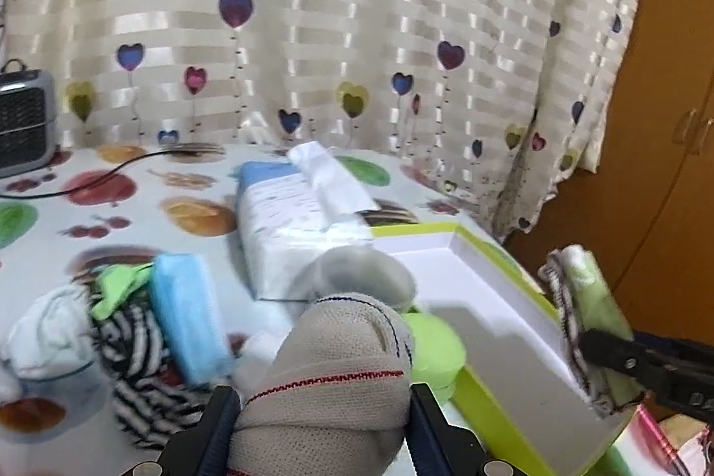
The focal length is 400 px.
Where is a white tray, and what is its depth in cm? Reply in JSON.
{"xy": [507, 350], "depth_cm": 32.6}
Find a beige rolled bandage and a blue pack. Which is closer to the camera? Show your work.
Beige rolled bandage: at (327, 402), depth ≈ 9.7 cm
Blue pack: at (188, 318), depth ≈ 23.0 cm
Comparison: 9.7 < 23.0
Closer to the camera: beige rolled bandage
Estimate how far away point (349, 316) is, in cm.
12.0
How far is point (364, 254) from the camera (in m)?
0.284
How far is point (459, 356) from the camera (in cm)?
22.1
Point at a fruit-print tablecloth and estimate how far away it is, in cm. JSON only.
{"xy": [17, 228], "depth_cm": 31.4}
